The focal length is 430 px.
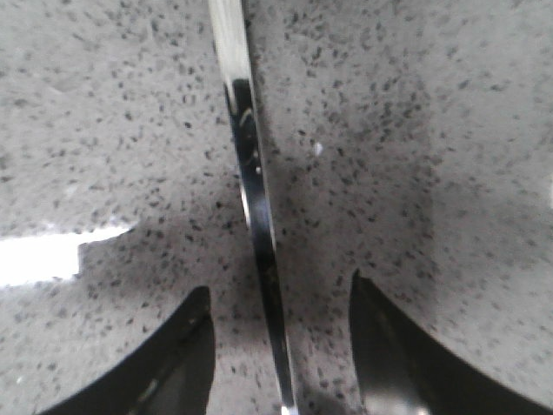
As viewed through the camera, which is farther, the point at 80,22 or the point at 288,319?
the point at 288,319

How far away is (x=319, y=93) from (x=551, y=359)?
0.12 meters

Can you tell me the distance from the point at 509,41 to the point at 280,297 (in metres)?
0.10

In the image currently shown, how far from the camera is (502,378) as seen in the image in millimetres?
151

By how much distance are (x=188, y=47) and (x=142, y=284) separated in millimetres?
70

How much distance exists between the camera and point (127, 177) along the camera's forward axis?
123 mm

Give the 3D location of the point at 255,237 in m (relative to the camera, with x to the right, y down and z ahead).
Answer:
(-0.006, 0.009, 0.130)

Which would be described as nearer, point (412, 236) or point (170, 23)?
point (170, 23)

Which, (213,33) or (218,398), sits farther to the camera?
(218,398)

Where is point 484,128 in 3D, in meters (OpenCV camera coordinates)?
(0.064, -0.024, 0.132)

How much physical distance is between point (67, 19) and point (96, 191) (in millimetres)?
47

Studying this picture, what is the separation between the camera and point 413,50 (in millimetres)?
125

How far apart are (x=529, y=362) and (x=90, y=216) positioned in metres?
0.15

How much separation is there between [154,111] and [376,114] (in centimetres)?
6.5

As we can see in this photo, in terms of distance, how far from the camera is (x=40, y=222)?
123mm

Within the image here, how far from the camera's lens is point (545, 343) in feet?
0.49

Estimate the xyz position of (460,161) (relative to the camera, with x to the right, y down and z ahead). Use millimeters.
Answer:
(57, -14, 133)

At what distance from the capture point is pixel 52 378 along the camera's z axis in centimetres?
13.2

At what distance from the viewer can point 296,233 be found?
0.13 meters

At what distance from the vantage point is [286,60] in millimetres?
122

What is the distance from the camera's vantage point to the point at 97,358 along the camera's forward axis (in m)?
0.13
